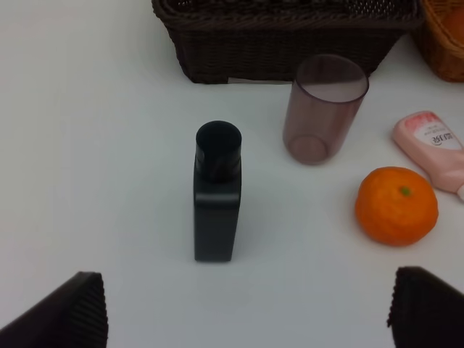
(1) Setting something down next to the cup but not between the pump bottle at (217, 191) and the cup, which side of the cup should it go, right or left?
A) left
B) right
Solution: B
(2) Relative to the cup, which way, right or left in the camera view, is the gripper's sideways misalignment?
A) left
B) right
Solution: A
